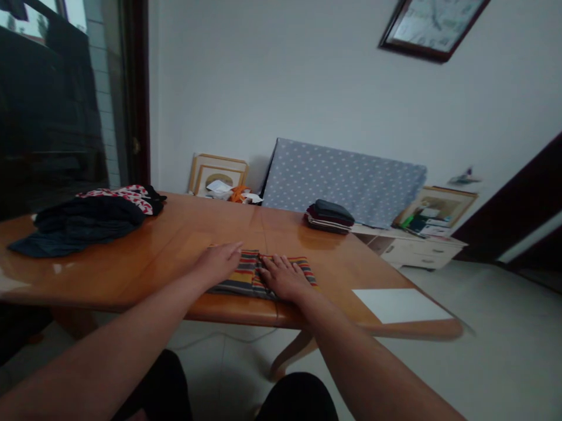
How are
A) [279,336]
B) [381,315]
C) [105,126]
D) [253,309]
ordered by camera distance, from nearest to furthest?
[253,309] → [381,315] → [279,336] → [105,126]

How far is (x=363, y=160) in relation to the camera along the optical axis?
158.7 cm

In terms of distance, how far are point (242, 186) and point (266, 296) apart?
137.9 cm

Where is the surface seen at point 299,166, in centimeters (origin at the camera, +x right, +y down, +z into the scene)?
(13.4, -46.6, 153.9)

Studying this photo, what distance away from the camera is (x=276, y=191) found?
5.252 feet

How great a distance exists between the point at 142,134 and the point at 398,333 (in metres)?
1.77

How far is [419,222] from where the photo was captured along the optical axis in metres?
2.20

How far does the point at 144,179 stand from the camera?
1328 mm

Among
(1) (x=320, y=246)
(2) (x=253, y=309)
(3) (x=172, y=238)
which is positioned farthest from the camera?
(1) (x=320, y=246)

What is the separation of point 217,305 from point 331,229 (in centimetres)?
68.1

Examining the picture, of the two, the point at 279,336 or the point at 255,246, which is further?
the point at 279,336

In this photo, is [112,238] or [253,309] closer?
[253,309]

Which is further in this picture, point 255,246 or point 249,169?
point 249,169

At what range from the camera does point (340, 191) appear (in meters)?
1.75

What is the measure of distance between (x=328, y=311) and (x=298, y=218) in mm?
678

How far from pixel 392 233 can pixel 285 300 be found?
189.5 centimetres

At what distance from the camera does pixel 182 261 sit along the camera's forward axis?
42.7cm

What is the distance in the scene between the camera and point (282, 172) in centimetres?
152.5

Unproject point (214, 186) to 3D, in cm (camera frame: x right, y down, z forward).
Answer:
(-58.9, -28.8, 159.7)

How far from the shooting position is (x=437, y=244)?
6.983 ft

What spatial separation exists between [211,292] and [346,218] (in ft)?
2.17

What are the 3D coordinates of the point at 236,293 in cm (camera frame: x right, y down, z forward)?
(-9.2, 22.9, 37.0)

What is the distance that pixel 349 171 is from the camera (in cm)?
165.2
